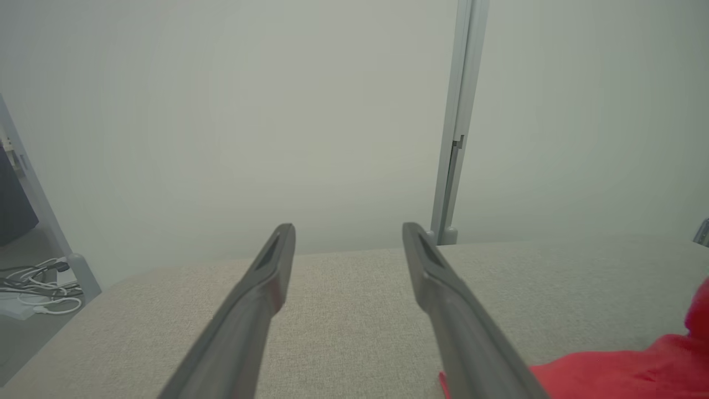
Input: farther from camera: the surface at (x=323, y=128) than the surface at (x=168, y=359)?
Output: Yes.
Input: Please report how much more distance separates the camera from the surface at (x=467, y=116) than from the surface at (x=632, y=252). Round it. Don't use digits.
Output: Twenty-two centimetres.
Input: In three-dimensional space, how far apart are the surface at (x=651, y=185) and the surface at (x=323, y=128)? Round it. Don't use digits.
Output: One hundred one centimetres.
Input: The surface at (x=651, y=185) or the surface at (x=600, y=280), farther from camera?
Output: The surface at (x=651, y=185).
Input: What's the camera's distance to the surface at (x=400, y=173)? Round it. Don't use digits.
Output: Seventy centimetres.
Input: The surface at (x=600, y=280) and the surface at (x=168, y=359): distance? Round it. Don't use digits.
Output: Fifty-five centimetres.
